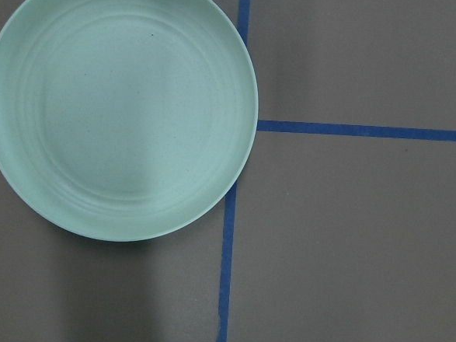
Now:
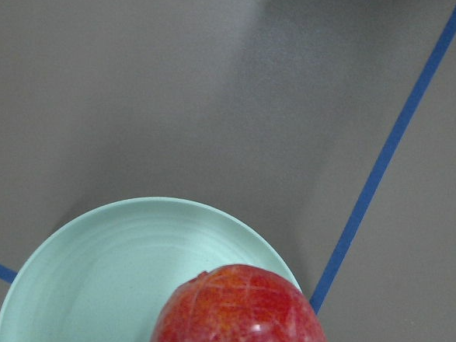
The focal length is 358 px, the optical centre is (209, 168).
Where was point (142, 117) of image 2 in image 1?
out of view
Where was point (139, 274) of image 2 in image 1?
[72, 57]
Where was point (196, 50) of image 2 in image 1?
out of view
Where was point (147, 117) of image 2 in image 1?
out of view
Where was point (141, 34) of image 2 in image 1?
out of view
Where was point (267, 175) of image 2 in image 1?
out of view
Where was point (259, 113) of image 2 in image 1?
out of view
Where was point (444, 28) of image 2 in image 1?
out of view
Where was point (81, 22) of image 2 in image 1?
out of view
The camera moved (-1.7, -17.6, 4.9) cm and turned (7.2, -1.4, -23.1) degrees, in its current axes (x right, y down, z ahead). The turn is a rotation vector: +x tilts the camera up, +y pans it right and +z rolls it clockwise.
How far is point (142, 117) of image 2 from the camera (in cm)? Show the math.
In image 1: out of view, so can't triangulate
Depth ≈ 28.9 cm
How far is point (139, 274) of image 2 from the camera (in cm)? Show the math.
In image 1: (72, 57)
Lens distortion: small
Without the rotation = (72, 57) rotated by (-7.2, 1.4, 23.1) degrees = (130, 64)
Disparity in y = 64 - 274 = -210 px
Pixels from centre = 64 - 168 = -104 px
Depth = (focal length * move down - pixels from centre * move ahead) / disparity = (358 * (-17.6) - (-104) * 4.9) / (-210) = (-6300.8 - (-509.6)) / (-210) = -5791.2 / (-210) = 27.6 cm
